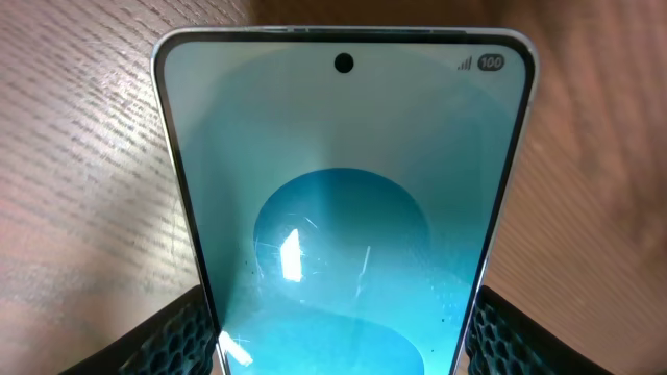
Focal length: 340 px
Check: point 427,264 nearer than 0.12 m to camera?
Yes.

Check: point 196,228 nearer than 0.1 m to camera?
Yes.

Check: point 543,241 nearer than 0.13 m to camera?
No.

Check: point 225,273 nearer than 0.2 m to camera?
Yes.

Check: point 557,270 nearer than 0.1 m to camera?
No.

